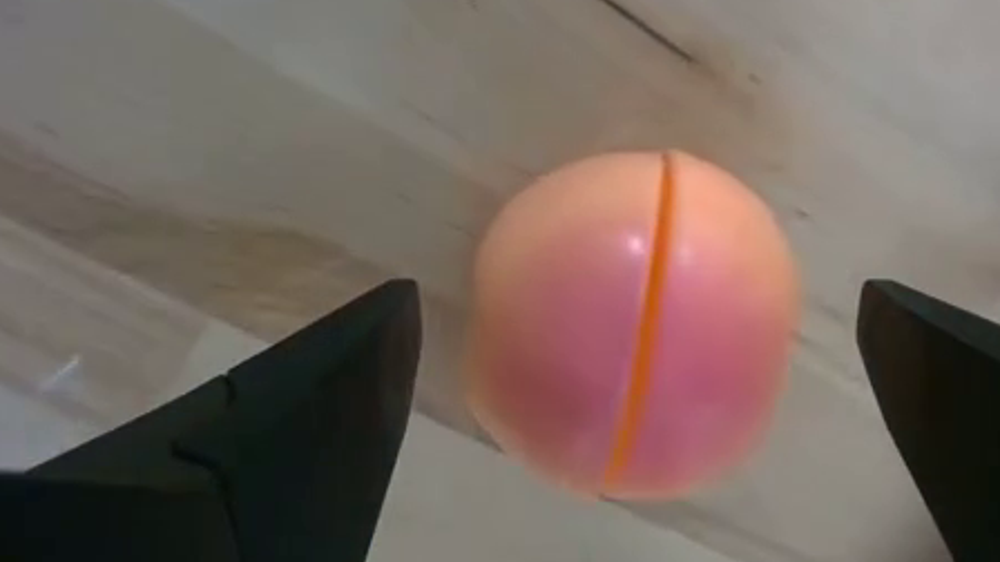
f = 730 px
### how far is the peach-orange fruit away from the gripper tips
1) 19 millimeters 2) 9 millimeters
2) 9 millimeters

